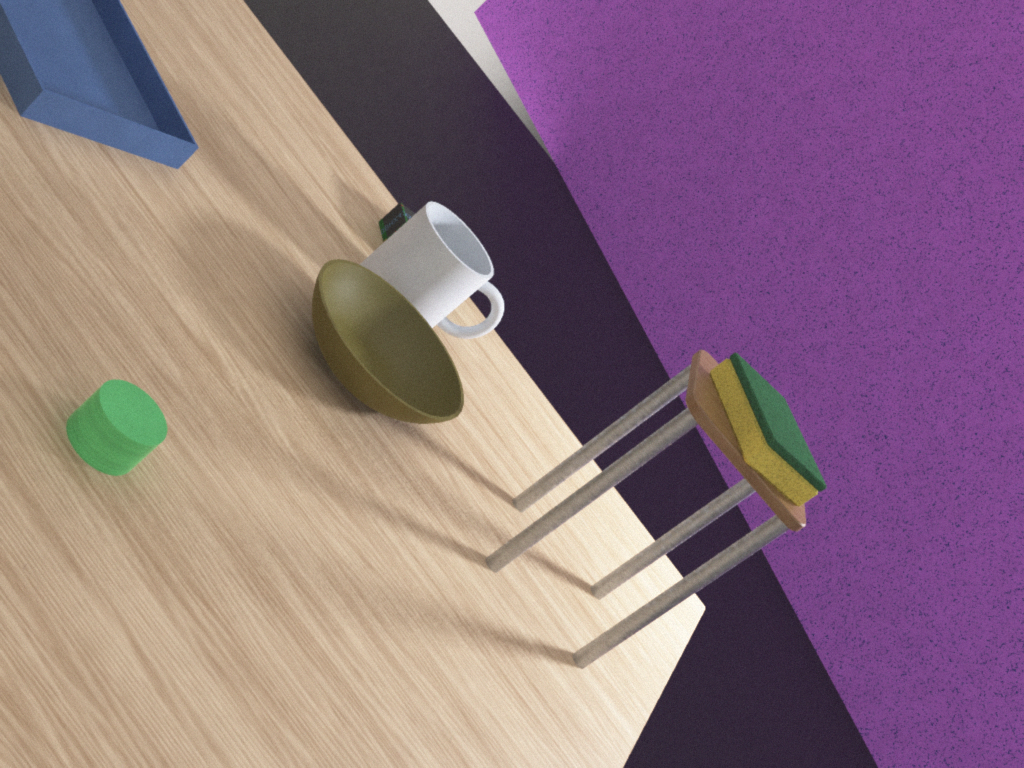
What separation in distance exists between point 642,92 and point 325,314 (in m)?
4.695

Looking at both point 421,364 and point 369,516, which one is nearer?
point 369,516

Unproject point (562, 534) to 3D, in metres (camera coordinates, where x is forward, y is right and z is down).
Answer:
(0.966, 0.040, 0.118)

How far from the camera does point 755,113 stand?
487.1 centimetres

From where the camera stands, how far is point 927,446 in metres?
3.989

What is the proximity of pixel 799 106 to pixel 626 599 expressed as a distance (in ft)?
13.439

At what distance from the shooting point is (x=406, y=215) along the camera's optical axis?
3.471ft

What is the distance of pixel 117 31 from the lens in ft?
2.899

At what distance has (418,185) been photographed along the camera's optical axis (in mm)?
3805

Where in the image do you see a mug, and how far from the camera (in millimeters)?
(438, 268), 929 millimeters

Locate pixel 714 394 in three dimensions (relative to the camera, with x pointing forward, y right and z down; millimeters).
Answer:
(817, 135, 7)

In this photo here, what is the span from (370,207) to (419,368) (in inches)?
9.32

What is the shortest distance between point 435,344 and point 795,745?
2.743 m

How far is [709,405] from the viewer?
78.8 centimetres

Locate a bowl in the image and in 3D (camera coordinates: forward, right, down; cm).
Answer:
(383,346), at (90.5, -9.5, -2.8)

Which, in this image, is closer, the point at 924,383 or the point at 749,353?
the point at 924,383

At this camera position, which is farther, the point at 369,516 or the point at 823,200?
the point at 823,200

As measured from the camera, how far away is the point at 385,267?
0.943 meters

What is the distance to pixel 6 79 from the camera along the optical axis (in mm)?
741
